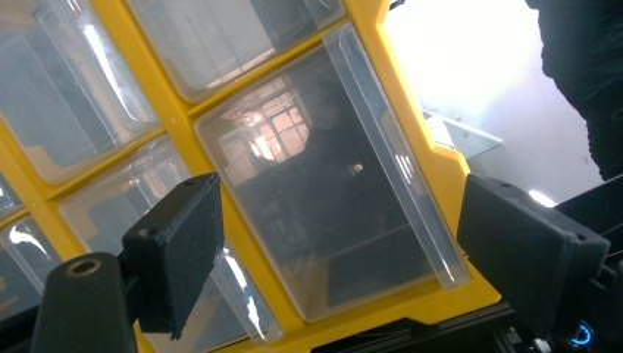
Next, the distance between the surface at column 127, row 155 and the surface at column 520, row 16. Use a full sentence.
The surface at column 520, row 16 lies at a distance from the surface at column 127, row 155 of about 2.719 meters.
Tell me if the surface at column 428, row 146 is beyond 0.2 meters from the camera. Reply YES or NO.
NO
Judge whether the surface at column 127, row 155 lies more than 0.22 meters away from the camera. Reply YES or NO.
NO
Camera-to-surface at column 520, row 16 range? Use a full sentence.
The surface at column 520, row 16 sits 2.141 meters from the camera.
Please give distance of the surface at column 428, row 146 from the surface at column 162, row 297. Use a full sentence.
The surface at column 428, row 146 and the surface at column 162, row 297 are 0.105 meters apart.
